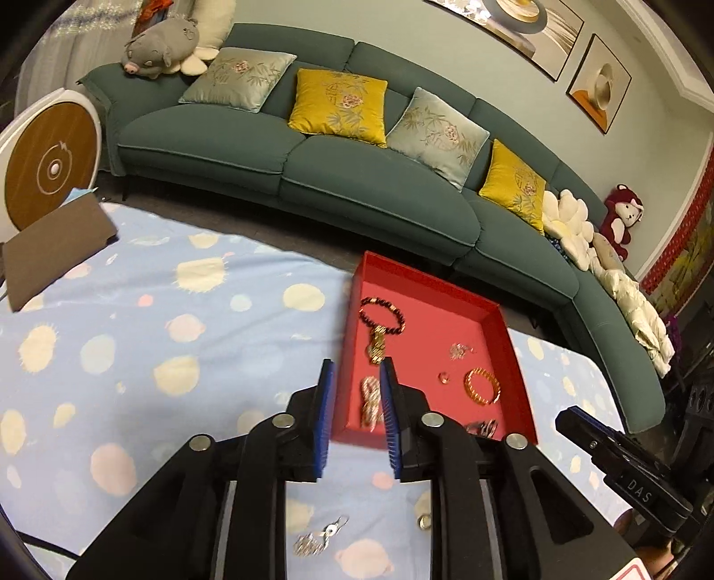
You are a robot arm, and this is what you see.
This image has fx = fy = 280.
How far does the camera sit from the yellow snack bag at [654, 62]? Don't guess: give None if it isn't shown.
None
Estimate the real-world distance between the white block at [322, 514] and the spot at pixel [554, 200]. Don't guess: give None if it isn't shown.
None
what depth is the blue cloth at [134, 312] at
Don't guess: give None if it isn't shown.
The z-distance from the camera to the blue cloth at [134, 312] is 22.6cm.
